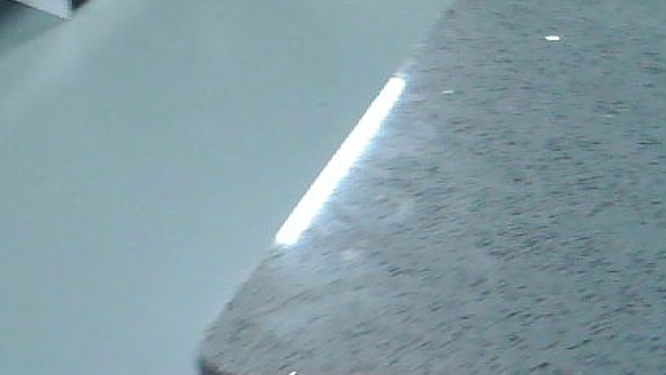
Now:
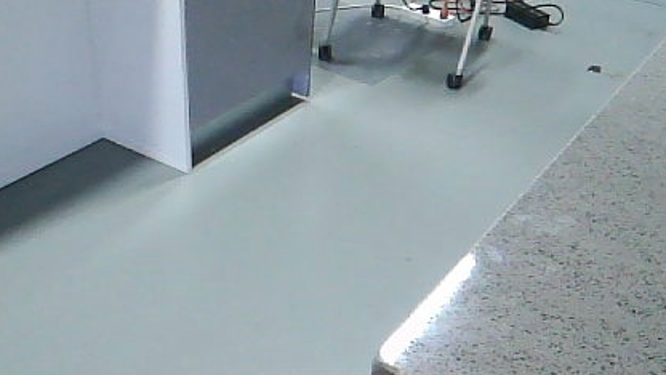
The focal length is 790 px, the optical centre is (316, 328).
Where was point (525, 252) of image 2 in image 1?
[377, 183]
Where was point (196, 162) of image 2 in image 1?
[77, 4]
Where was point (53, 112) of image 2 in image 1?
out of view
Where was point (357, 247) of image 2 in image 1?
[264, 95]
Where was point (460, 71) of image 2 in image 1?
out of view
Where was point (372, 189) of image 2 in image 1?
[276, 24]
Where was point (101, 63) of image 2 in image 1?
out of view
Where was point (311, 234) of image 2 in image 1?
[212, 84]
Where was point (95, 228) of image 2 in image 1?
out of view
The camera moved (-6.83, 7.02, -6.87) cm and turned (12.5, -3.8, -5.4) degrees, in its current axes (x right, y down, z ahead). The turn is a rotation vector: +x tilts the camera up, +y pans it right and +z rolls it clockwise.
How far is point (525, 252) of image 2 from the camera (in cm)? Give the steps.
In image 1: (377, 183)
Lens distortion: small
Without the rotation = (377, 183) rotated by (-12.5, 3.8, 5.4) degrees = (434, 365)
Shift in y = 365 - 252 = 113 px
Pixels from centre = 365 - 328 = 37 px
Depth = (focal length · move down - pixels from centre · move ahead) / shift = (790 · 7.02 - 37 · (-6.87)) / 113 = (5545.8 - (-254.19)) / 113 = 5799.99 / 113 = 51.3 cm
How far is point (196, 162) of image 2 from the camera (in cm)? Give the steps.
In image 1: (77, 4)
Lens distortion: small
Without the rotation = (77, 4) rotated by (-12.5, 3.8, 5.4) degrees = (167, 178)
Shift in x = 167 - 196 = -29 px
Pixels from centre = 167 - 316 = -149 px
Depth = (focal length · move right - pixels from centre · move ahead) / shift = (790 · (-6.83) - (-149) · (-6.87)) / (-29) = (-5395.7 - 1023.63) / (-29) = -6419.33 / (-29) = 221.4 cm
